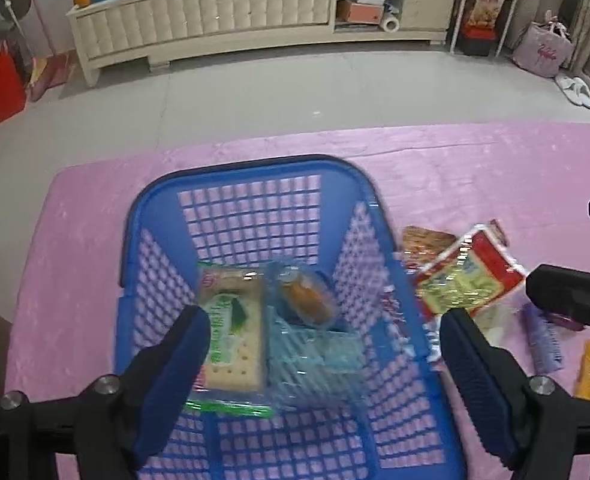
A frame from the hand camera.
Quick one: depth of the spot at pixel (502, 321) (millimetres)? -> 309
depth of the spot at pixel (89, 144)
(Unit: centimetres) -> 115.7
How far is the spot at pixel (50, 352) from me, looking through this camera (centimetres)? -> 30.7
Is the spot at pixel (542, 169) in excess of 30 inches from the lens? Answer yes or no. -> No
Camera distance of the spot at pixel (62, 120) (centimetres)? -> 125.0
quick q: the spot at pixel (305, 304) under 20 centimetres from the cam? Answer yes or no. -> No
